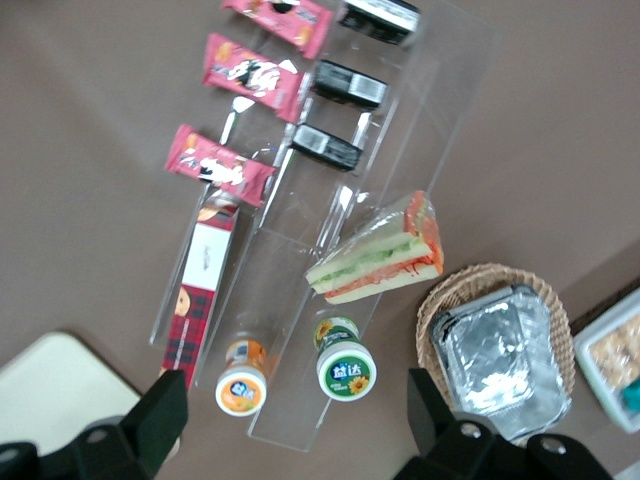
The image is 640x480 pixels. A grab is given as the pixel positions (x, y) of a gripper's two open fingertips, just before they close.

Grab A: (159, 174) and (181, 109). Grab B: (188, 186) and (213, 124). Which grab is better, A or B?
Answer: B

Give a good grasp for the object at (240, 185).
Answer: [[177, 178], [239, 145]]

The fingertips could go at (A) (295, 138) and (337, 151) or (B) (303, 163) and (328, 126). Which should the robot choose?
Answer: B

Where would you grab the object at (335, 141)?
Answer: [[314, 171], [332, 125]]

